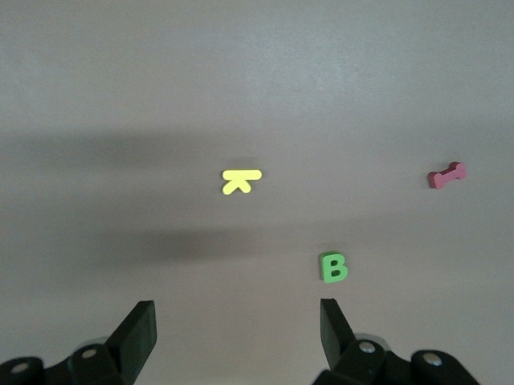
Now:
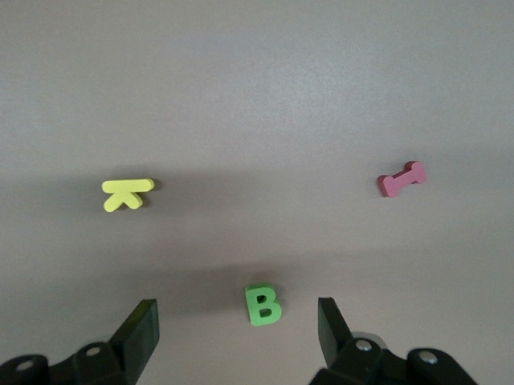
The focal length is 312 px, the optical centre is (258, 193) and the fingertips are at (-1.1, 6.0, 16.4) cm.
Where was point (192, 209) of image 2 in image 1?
[287, 193]
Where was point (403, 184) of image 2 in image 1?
[448, 179]
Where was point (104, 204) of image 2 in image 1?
[223, 188]
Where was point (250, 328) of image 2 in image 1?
[323, 284]
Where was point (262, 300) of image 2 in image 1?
[335, 263]
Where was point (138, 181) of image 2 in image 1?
[251, 171]
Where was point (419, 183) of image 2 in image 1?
[461, 179]
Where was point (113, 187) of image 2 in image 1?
[231, 175]
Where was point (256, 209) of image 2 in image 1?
[335, 195]
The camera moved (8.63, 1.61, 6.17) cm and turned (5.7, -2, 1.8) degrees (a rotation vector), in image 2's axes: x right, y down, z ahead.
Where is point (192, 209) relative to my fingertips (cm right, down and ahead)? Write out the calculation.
Match in image 1: (287, 193)
Lens distortion: small
With the camera's turn undone = (287, 193) rotated by (-5.7, 2, -1.8) degrees = (299, 223)
Parallax in x = 299 - 192 = 107 px
Pixels from centre = 299 - 258 = 41 px
Depth = (focal length × move right - pixels from centre × move ahead) / parallax = (312 × 8.63 - 41 × 6.17) / 107 = (2692.56 - 252.97) / 107 = 2439.59 / 107 = 22.8 cm
Right of the camera = (x - centre x) × depth / focal length = (192 - 258) × 22.8 / 312 = -4.8 cm
Down from the camera = (y - centre y) × depth / focal length = (209 - 193) × 22.8 / 312 = 1.2 cm
Offset = (right, down, depth) - fingertips = (-4.8, 1.2, 22.8) - (-1.1, 6.0, 16.4) = (-3.7, -4.8, 6.4) cm
If I closed now, would that point be between the fingertips? no
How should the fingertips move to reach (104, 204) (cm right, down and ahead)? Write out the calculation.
Match in image 1: (223, 188)
Lens distortion: small
With the camera's turn undone = (223, 188) rotated by (-5.7, 2, -1.8) degrees = (234, 220)
Parallax in x = 234 - 104 = 130 px
Pixels from centre = 234 - 258 = -24 px
Depth = (focal length × move right - pixels from centre × move ahead) / parallax = (312 × 8.63 - (-24) × 6.17) / 130 = (2692.56 - (-148.08)) / 130 = 2840.64 / 130 = 21.9 cm
Right of the camera = (x - centre x) × depth / focal length = (104 - 258) × 21.9 / 312 = -10.8 cm
Down from the camera = (y - centre y) × depth / focal length = (204 - 193) × 21.9 / 312 = 0.8 cm
Offset = (right, down, depth) - fingertips = (-10.8, 0.8, 21.9) - (-1.1, 6.0, 16.4) = (-9.7, -5.2, 5.5) cm
If I closed now, would that point be between the fingertips? no
